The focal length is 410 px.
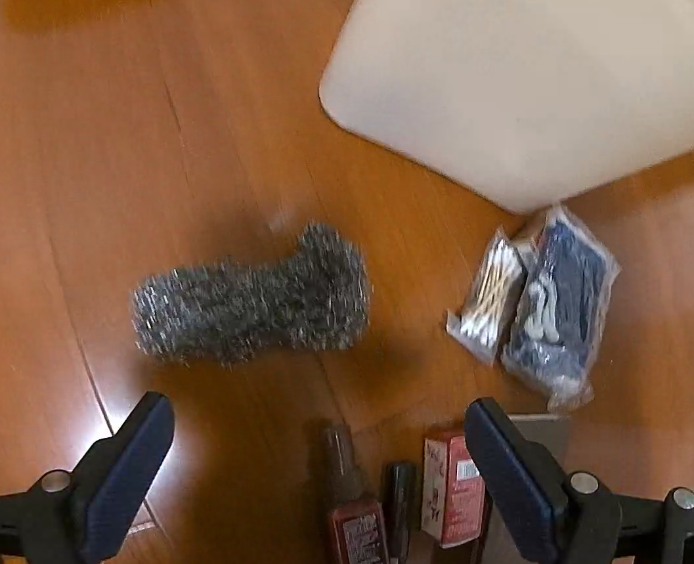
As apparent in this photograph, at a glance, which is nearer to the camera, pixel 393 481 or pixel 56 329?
pixel 56 329

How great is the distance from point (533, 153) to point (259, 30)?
0.229 m

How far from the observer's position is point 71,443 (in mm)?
182

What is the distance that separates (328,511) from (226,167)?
8.78 inches

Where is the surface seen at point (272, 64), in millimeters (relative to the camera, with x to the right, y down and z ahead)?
(-54, -167, 274)

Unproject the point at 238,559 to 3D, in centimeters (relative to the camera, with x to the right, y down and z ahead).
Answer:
(-6.5, 17.5, 20.3)

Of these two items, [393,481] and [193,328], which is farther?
[393,481]

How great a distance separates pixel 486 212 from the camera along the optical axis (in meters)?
0.321

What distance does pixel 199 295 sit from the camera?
0.706 ft

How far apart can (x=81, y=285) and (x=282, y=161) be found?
0.501 feet

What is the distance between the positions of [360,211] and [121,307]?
168mm

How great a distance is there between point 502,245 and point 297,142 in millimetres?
176

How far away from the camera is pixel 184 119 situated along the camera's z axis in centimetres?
24.1

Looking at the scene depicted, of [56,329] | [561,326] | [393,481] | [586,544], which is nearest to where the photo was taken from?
[586,544]

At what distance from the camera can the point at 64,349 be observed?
19.1cm

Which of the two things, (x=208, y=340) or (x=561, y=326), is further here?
(x=561, y=326)

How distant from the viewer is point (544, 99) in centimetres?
19.4

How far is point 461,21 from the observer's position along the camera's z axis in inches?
6.55

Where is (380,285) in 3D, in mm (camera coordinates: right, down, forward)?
(23, 3, 271)

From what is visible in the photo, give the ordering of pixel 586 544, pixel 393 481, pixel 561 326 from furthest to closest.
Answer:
pixel 561 326 → pixel 393 481 → pixel 586 544

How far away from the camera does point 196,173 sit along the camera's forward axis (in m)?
0.239

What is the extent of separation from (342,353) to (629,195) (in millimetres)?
458

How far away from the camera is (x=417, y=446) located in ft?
0.856
